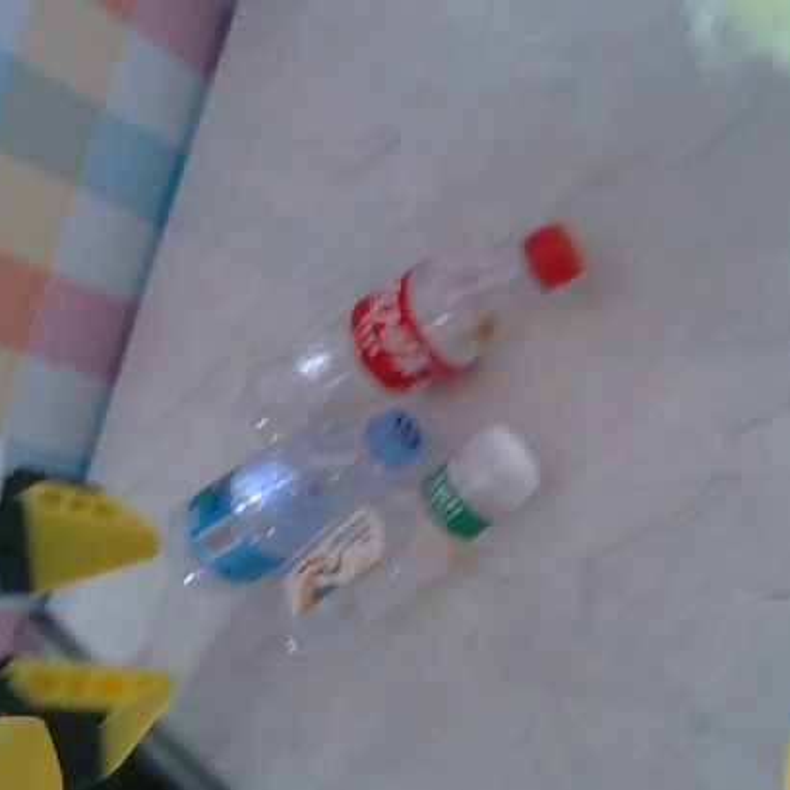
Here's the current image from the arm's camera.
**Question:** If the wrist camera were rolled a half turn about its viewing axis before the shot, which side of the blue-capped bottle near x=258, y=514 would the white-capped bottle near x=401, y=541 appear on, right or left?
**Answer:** left

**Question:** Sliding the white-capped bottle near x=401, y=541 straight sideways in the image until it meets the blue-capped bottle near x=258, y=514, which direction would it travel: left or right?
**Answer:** left

